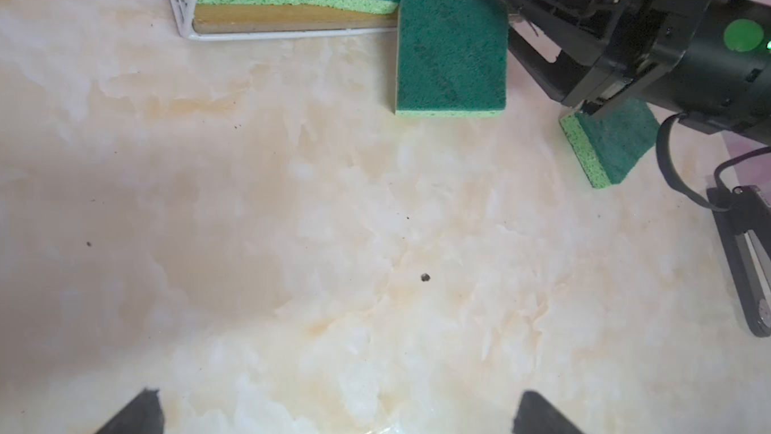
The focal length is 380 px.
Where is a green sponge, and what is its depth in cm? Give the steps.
Position in the image: (453, 20)
Edges: (399, 16), (506, 19)
Size in pixels = √((506 - 399)² + (19 - 16)²) = 107 px
Physical size ≈ 6.9 cm
Distance = focal length · physical size / size in pixels = 380 · 6.9 / 107 = 24.5 cm
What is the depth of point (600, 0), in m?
0.202
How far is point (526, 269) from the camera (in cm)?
29.0
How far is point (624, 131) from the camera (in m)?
0.356
